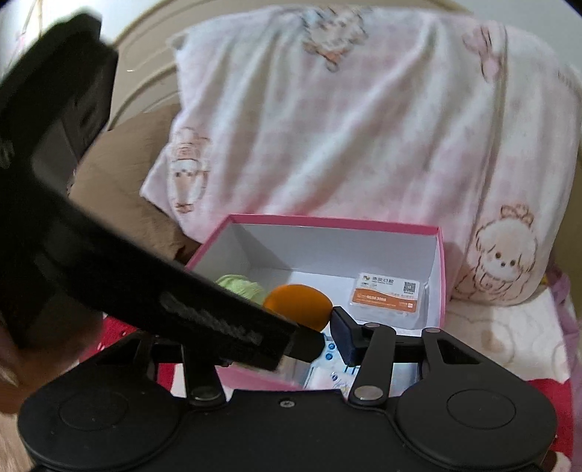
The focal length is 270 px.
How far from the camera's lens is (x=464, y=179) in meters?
0.264

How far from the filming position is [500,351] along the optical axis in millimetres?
235

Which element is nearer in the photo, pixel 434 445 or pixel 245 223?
pixel 434 445

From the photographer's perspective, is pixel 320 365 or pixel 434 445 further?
pixel 320 365

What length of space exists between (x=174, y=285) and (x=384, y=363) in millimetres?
61

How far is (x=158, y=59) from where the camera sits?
480 millimetres

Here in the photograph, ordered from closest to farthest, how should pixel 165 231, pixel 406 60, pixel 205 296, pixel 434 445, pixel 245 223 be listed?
1. pixel 434 445
2. pixel 205 296
3. pixel 406 60
4. pixel 245 223
5. pixel 165 231

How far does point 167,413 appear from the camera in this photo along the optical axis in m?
0.044

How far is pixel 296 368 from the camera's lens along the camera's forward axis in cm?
28.5

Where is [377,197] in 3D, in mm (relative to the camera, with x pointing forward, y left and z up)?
(327, -107, 48)

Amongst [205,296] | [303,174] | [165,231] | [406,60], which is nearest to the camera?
[205,296]

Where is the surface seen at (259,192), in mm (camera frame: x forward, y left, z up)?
(380, 43, 61)

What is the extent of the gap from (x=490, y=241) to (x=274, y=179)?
291 mm

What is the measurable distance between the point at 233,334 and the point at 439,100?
31.0 centimetres

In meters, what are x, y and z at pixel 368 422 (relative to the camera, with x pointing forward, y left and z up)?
(0.044, -0.016, -0.037)

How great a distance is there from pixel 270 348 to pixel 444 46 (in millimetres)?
341

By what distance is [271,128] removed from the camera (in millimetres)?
343

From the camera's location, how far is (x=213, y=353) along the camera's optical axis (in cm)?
6.9

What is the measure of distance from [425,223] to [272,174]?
0.207 m

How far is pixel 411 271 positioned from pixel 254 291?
20.0 centimetres

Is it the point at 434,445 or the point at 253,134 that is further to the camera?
the point at 253,134

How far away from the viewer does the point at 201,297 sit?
6.5cm

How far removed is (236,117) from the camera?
1.126ft
